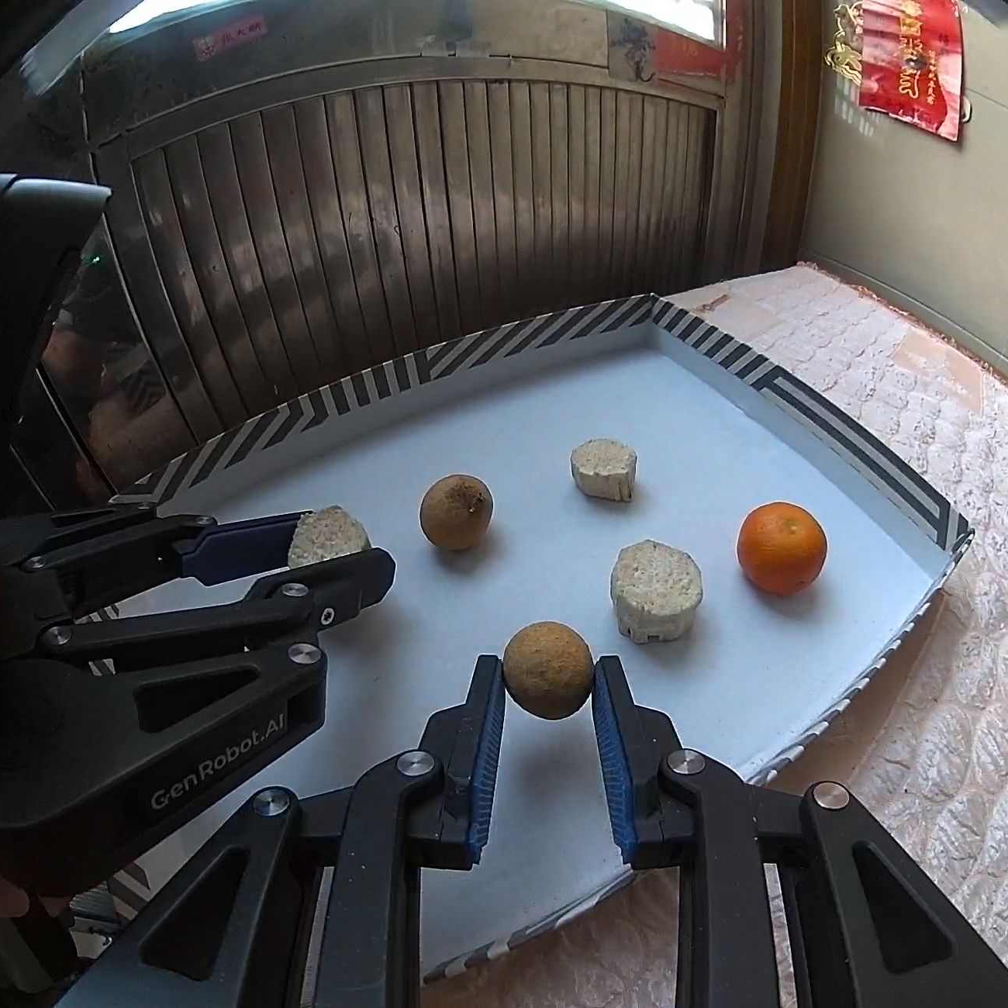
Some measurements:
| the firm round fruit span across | 2.2 cm |
